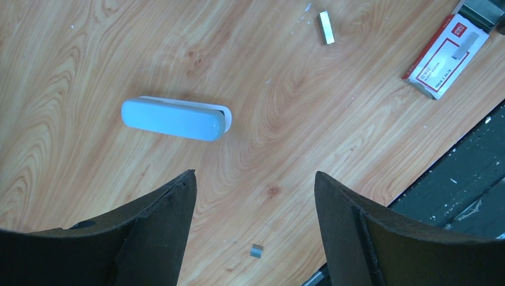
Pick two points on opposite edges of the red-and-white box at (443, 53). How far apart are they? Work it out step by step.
Actual span ≈ 4.1 cm
Edges: (429, 42), (463, 68)
Span in pixels = √((463 - 429)² + (68 - 42)²) = 43 px
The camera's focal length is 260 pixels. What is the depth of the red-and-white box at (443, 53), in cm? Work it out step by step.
Distance = focal length × actual span / span in pixels = 260 × 4.1 / 43 = 24.8 cm
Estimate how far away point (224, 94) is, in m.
0.276
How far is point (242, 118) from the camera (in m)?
0.282
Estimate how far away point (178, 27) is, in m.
0.259
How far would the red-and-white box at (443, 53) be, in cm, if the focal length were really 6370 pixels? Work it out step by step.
Distance = focal length × actual span / span in pixels = 6370 × 4.1 / 43 = 607.4 cm
